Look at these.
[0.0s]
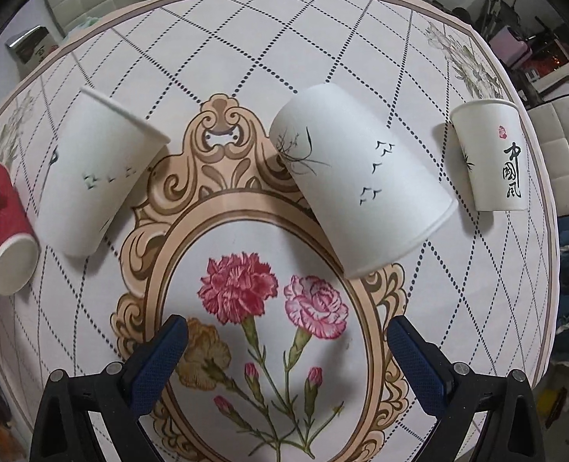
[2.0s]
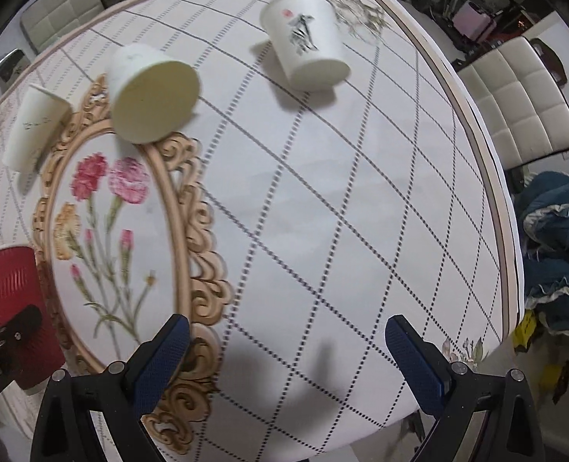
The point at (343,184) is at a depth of 189 millimetres.
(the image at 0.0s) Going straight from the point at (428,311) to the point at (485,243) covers 94 millimetres.
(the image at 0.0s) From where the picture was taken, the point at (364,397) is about 144 millimetres away.
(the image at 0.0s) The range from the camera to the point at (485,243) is 166 millimetres.
